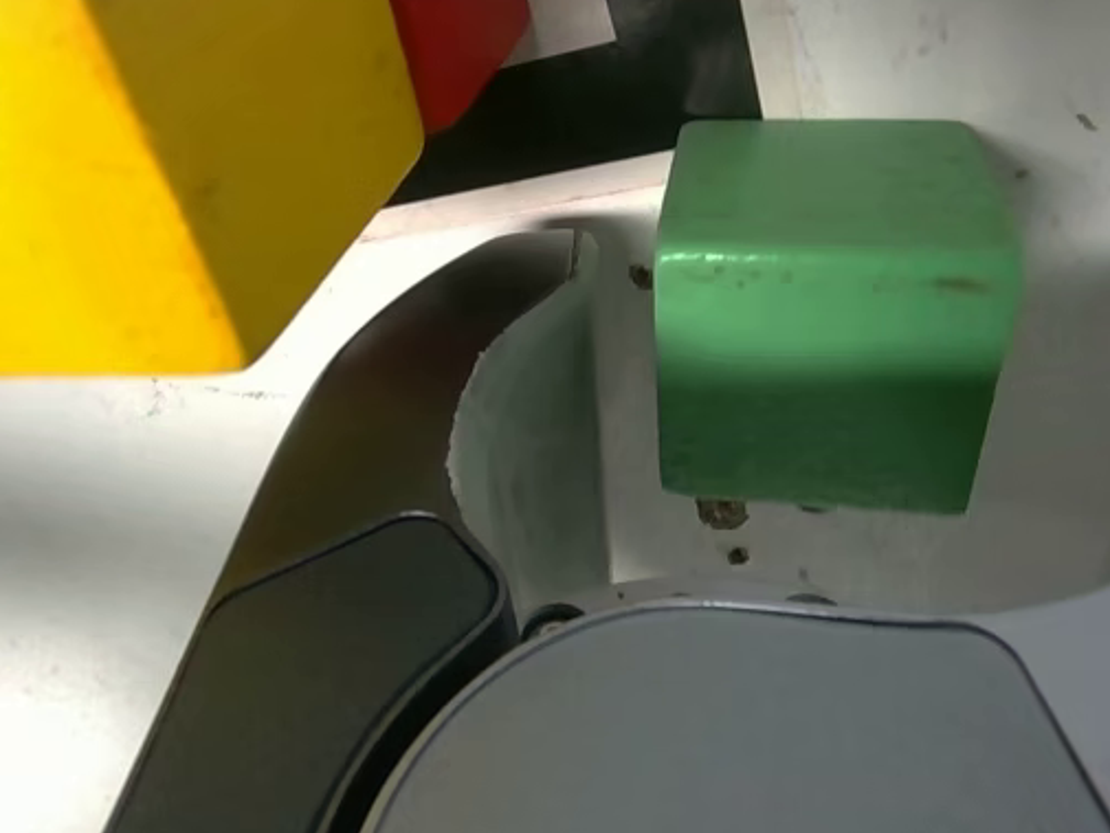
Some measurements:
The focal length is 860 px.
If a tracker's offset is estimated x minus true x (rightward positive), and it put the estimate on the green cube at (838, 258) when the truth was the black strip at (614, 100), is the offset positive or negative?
Positive.
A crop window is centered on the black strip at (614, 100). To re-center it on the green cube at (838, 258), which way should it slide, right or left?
Right.
